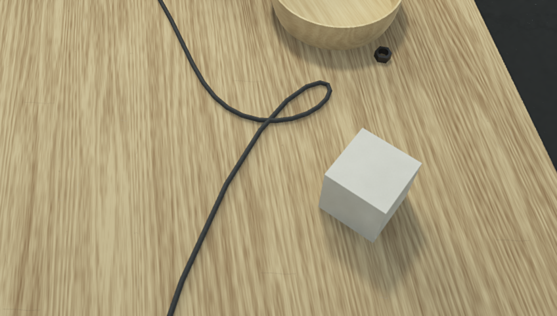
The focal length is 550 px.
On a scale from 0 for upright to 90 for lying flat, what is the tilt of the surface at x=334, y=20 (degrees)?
90
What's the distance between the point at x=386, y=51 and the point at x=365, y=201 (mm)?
176
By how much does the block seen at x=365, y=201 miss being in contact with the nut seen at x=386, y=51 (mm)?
105
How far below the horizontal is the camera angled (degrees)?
58
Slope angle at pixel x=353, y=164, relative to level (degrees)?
0
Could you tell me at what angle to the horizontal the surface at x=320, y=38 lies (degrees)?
82
